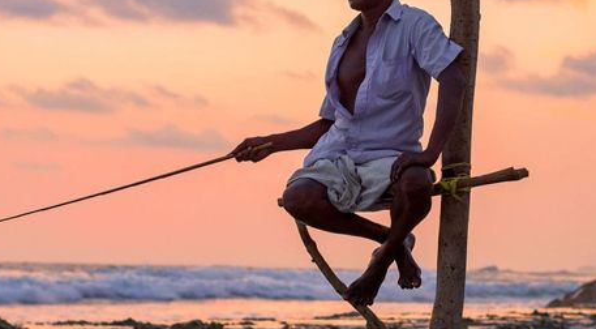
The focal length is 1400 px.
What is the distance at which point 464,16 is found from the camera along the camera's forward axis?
7.49 meters

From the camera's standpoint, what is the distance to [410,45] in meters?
6.91

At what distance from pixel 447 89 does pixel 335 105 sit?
657 mm

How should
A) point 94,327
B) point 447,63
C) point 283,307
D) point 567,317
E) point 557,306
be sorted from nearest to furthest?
point 447,63
point 94,327
point 567,317
point 283,307
point 557,306

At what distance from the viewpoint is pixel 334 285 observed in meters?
7.73

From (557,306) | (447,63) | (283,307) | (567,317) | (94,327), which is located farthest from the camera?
(557,306)

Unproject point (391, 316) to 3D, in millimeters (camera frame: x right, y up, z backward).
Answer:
(2346, -3798, -35059)

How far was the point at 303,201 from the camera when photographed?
6.88 m

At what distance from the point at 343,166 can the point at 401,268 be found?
0.66m

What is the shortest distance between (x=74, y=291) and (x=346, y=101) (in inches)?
1880

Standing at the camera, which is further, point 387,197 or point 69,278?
point 69,278

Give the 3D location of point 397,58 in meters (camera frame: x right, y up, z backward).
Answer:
(0.49, 0.52, -6.90)

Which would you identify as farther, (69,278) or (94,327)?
(69,278)

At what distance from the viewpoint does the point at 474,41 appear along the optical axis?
7.42 meters

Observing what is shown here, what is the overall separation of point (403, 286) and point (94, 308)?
1521 inches

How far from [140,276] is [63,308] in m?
17.3

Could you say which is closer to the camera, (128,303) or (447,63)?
(447,63)

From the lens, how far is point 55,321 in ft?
110

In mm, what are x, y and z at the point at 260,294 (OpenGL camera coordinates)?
(-1671, -5734, -61845)

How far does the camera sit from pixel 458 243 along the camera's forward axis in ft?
24.2

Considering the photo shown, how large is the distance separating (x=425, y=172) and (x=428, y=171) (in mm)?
32

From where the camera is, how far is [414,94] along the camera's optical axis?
694 centimetres

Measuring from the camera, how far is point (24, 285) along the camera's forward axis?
5163cm
